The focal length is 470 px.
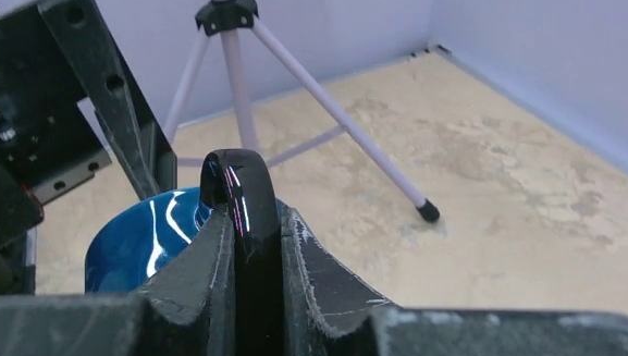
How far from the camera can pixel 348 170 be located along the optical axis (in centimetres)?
64.5

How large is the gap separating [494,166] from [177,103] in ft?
1.347

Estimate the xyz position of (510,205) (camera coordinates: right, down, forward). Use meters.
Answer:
(0.230, 0.031, 0.584)

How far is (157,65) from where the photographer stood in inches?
28.43

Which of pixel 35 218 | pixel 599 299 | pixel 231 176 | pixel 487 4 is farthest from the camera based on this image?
pixel 487 4

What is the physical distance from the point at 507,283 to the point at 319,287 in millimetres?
470

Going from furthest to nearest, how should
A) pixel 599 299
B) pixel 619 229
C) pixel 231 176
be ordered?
pixel 619 229
pixel 599 299
pixel 231 176

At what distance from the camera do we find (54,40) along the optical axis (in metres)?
0.195

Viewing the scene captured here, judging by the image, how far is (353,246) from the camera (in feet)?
1.794

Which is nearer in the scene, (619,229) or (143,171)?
(143,171)

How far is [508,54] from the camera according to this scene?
76.9 cm

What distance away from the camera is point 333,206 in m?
0.596

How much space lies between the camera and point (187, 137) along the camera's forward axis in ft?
2.364

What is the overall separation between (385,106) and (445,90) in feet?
0.342

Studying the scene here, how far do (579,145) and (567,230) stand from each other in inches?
6.54

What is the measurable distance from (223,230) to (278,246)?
0.014 metres

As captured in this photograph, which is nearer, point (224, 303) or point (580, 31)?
point (224, 303)

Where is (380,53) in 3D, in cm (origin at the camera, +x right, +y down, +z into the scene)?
(12.4, -23.6, 90.7)

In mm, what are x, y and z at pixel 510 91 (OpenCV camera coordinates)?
(311, -138, 781)

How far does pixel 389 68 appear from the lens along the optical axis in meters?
0.842

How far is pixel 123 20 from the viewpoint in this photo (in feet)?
2.165

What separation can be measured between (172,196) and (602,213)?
1.813ft
